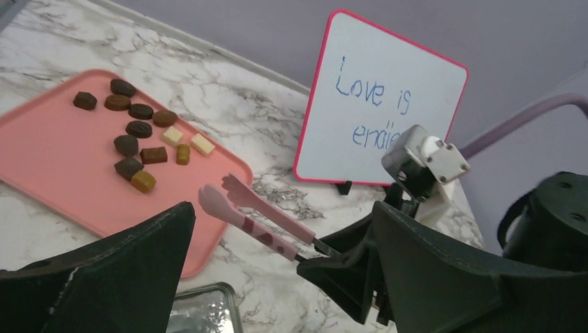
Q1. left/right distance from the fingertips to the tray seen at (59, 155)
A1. 0.30 metres to the left

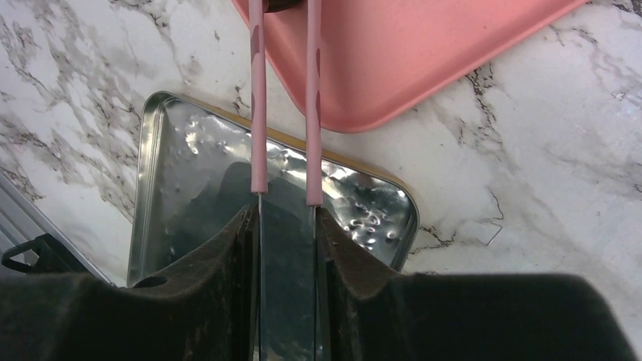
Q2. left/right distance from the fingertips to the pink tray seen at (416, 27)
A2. 0.06 metres to the right

